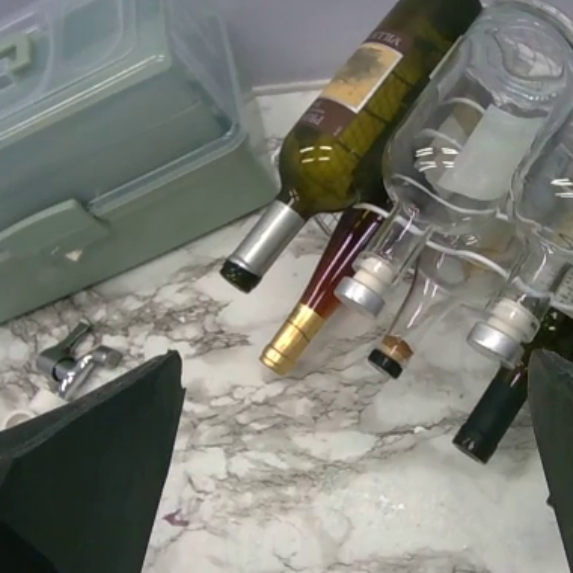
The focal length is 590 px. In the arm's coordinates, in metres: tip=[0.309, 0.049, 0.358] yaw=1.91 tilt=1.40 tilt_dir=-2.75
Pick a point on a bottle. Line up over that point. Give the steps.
Bottle: at (329, 172)
Where the gripper would land: (507, 536)
Error right in the picture ≈ -0.080 m
Error up in the picture ≈ 0.228 m
Picture right, in the arm's axes = (cos(yaw), sin(yaw)) = (cos(1.91), sin(1.91)) = (-0.333, 0.943)
Picture up, in the arm's axes = (-sin(yaw), cos(yaw)) = (-0.943, -0.333)
Move = error right × picture right + error up × picture up = -0.080 × (-0.333, 0.943) + 0.228 × (-0.943, -0.333) = (-0.188, -0.151) m
New position = tip + move = (0.309, 0.049) + (-0.188, -0.151) = (0.121, -0.102) m
Length of the move = √((-0.188)² + (-0.151)²) = 0.241 m
Lined up before moving (within 0.02 m)? 0.241 ≥ 0.02, so no
